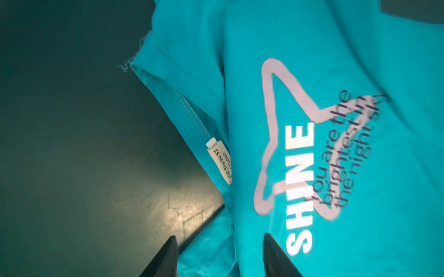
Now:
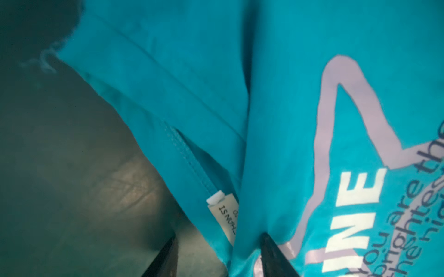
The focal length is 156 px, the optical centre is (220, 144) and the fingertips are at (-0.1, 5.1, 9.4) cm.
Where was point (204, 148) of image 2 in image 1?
[202, 107]
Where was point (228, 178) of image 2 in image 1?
[217, 129]
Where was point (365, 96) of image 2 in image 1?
[289, 79]
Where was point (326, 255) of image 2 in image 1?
[287, 186]
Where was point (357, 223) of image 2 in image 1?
[303, 161]
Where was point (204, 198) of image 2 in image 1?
[204, 143]
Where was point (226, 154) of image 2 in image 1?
[214, 112]
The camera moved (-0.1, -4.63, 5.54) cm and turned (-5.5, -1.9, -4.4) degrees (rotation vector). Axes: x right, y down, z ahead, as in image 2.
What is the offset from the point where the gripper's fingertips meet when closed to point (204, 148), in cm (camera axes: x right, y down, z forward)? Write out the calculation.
In image 1: (202, 107)
Lens distortion: small
With the camera's turn undone = (202, 107) rotated by (5.5, 1.9, 4.4) degrees = (210, 90)
Disparity in y = 90 - 148 = -58 px
Pixels from centre = 90 - 144 = -54 px
Depth = (focal length × move down - pixels from centre × move ahead) / disparity = (156 × (-4.63) - (-54) × 5.54) / (-58) = (-722.28 - (-299.16)) / (-58) = -423.12 / (-58) = 7.3 cm
Right of the camera = (x - centre x) × depth / focal length = (204 - 220) × 7.3 / 156 = -0.7 cm
Down from the camera = (y - centre y) × depth / focal length = (148 - 144) × 7.3 / 156 = 0.2 cm
From the fingertips = (right, down, depth) - fingertips = (-0.7, 0.2, 7.3) - (-0.1, 5.1, 9.4) = (-0.6, -4.9, -2.1) cm
Would the fingertips close on that exact spot? no
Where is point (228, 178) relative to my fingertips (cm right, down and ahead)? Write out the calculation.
In image 1: (217, 129)
Lens distortion: small
With the camera's turn undone = (217, 129) rotated by (5.5, 1.9, 4.4) degrees = (224, 114)
Disparity in y = 114 - 178 = -64 px
Pixels from centre = 114 - 144 = -30 px
Depth = (focal length × move down - pixels from centre × move ahead) / disparity = (156 × (-4.63) - (-30) × 5.54) / (-64) = (-722.28 - (-166.2)) / (-64) = -556.08 / (-64) = 8.7 cm
Right of the camera = (x - centre x) × depth / focal length = (228 - 220) × 8.7 / 156 = 0.4 cm
Down from the camera = (y - centre y) × depth / focal length = (178 - 144) × 8.7 / 156 = 1.9 cm
From the fingertips = (right, down, depth) - fingertips = (0.4, 1.9, 8.7) - (-0.1, 5.1, 9.4) = (0.5, -3.2, -0.7) cm
Would the fingertips close on that exact spot? no
